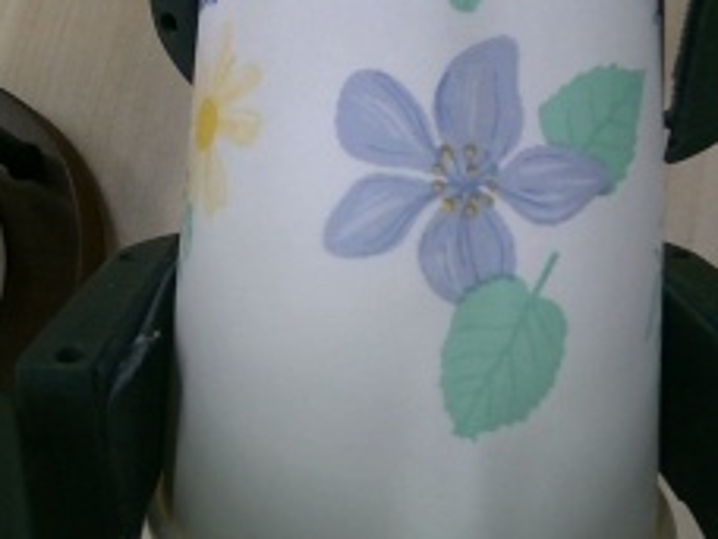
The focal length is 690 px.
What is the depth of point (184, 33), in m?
0.10
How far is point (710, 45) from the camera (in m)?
0.07
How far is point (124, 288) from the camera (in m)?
0.08
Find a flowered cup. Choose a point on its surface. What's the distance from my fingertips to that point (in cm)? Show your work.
Where the fingertips would meet: pixel (389, 282), depth ≈ 11.4 cm
Flowered cup: pixel (410, 468), depth ≈ 5.5 cm
Ahead = object depth − fingertip depth = 5.5 − 11.4 = -5.9 cm
Right of the fingertips ≈ -0.3 cm
Down from the fingertips ≈ 1.1 cm
Distance = √(ahead² + right² + down²) = √((-5.9)² + (-0.3)² + 1.1²) = 6.0 cm
